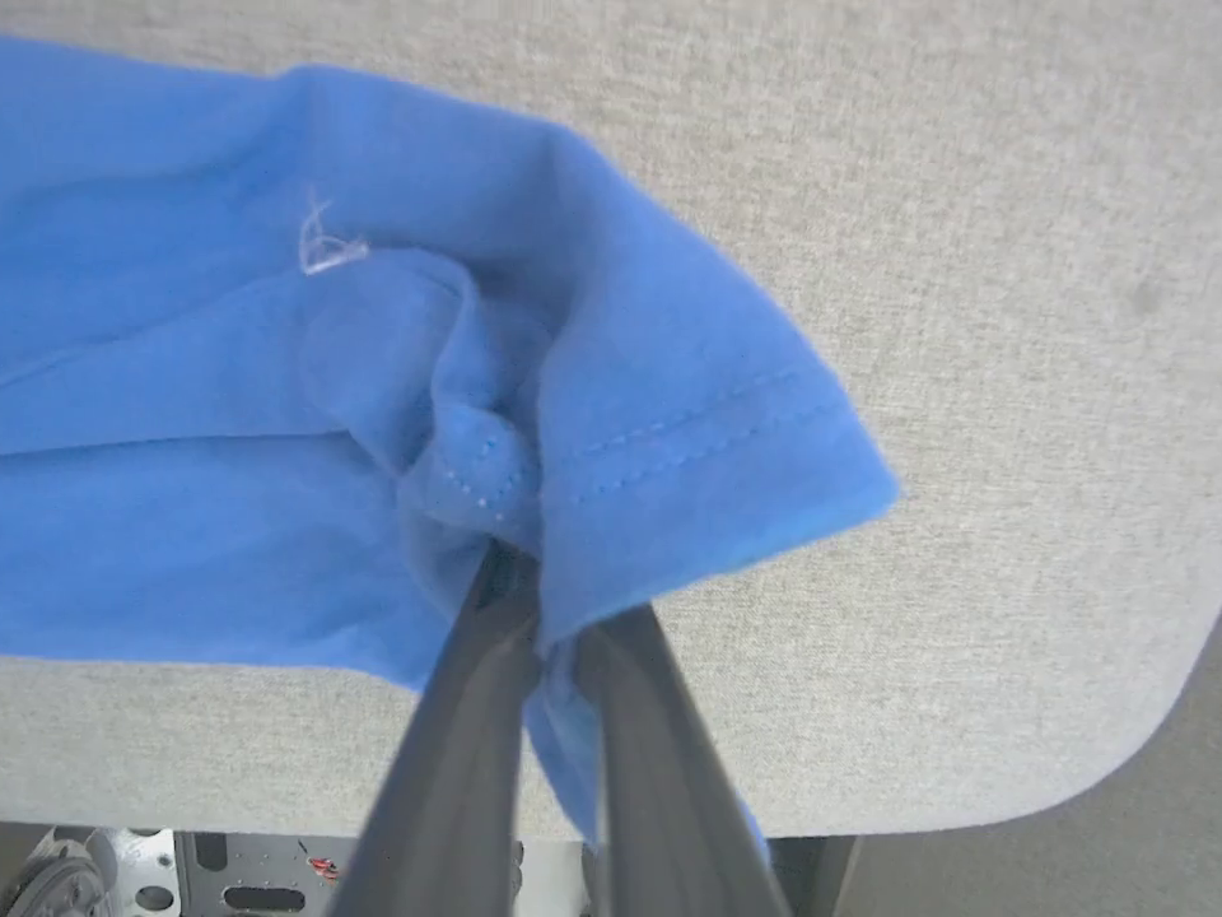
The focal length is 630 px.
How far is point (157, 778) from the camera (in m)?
0.176
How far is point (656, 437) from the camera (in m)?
0.086
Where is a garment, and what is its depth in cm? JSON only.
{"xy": [99, 382], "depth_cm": 13.0}
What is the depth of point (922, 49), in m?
0.135
